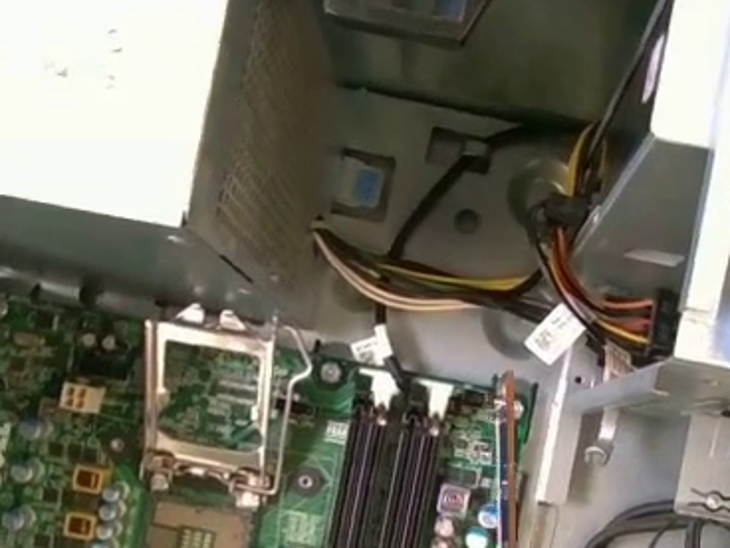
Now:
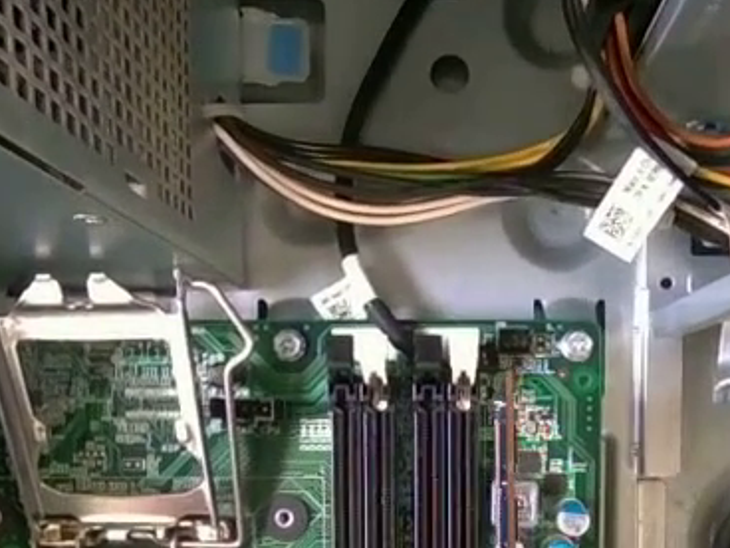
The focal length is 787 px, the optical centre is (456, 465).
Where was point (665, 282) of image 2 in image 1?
[577, 379]
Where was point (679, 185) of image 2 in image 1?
[583, 328]
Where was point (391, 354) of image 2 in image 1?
[395, 391]
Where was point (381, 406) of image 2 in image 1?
[382, 422]
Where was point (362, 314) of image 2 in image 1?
[381, 362]
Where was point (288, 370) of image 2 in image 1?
[327, 388]
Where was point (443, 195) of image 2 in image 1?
[446, 297]
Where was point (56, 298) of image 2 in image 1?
[199, 319]
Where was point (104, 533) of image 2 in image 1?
[189, 468]
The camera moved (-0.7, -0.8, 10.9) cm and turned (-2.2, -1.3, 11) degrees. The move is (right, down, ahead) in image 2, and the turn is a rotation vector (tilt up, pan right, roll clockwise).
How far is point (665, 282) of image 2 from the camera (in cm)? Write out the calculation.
In image 1: (577, 379)
Lens distortion: small
Without the rotation = (577, 379) rotated by (2.2, 1.3, -11) degrees = (574, 325)
Parallax in x = 574 - 665 = -91 px
Pixels from centre = 574 - 456 = 118 px
Depth = (focal length * move right - pixels from centre * move ahead) / parallax = (787 * (-0.7) - 118 * 10.9) / (-91) = (-550.9 - 1286.2) / (-91) = -1837.1 / (-91) = 20.2 cm
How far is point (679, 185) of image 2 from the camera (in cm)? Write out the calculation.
In image 1: (583, 328)
Lens distortion: small
Without the rotation = (583, 328) rotated by (2.2, 1.3, -11) degrees = (571, 273)
Parallax in x = 571 - 679 = -108 px
Pixels from centre = 571 - 456 = 115 px
Depth = (focal length * move right - pixels from centre * move ahead) / parallax = (787 * (-0.7) - 115 * 10.9) / (-108) = (-550.9 - 1253.5) / (-108) = -1804.4 / (-108) = 16.7 cm
